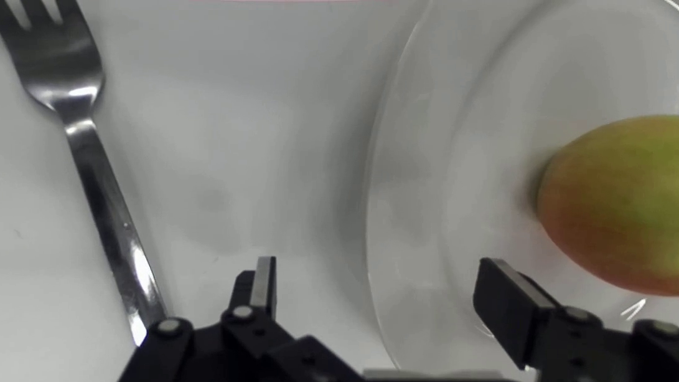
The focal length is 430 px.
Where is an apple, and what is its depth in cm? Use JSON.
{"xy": [617, 187], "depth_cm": 15.7}
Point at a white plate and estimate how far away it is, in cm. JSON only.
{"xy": [523, 70], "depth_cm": 18.2}
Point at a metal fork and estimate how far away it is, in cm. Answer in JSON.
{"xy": [53, 50], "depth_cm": 13.4}
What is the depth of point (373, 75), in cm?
16.8
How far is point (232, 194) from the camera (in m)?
0.17
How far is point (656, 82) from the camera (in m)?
0.21
